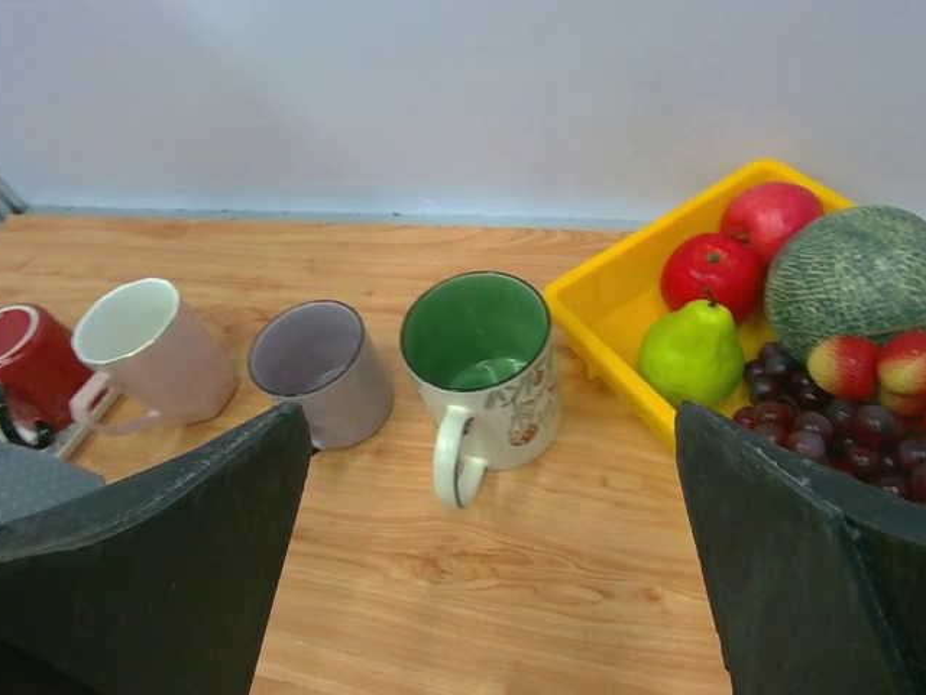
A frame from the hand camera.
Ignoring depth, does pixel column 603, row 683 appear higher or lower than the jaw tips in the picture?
lower
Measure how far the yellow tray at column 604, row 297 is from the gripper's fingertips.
38.1 centimeters
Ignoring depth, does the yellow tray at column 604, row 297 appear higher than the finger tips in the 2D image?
yes
